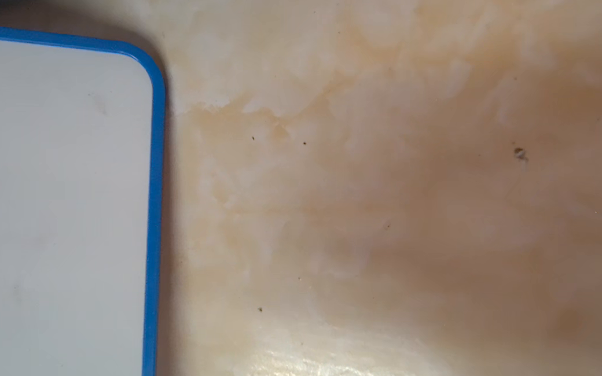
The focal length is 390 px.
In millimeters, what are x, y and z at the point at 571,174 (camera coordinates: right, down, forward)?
(84, -3, 122)

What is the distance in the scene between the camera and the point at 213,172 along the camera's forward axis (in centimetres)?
17.8

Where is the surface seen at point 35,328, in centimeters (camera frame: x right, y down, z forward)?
(-11.7, 5.8, 16.6)

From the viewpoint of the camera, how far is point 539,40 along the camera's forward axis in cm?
12.8

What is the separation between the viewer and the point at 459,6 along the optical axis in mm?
138

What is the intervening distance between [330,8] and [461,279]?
0.350 feet

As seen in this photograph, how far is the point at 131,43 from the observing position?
0.192 metres

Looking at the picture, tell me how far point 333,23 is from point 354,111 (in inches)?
1.31

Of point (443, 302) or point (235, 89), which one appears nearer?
point (443, 302)

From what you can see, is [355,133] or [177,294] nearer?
[355,133]

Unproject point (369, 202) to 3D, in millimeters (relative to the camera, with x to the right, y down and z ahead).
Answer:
(26, 6, 148)

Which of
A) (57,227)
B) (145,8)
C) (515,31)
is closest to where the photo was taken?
(515,31)

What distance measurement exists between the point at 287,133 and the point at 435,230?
2.70 inches

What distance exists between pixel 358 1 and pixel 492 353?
0.128 meters

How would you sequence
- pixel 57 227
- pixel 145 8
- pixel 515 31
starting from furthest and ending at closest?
pixel 145 8, pixel 57 227, pixel 515 31

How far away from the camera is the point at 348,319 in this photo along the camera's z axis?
0.491 ft

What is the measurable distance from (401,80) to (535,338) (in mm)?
94

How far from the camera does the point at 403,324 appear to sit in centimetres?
14.1

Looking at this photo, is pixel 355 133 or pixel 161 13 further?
pixel 161 13

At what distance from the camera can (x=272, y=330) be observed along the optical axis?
0.535 feet

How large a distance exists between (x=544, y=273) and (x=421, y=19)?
0.296ft

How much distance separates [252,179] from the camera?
0.169m

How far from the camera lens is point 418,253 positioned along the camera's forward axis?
0.140m
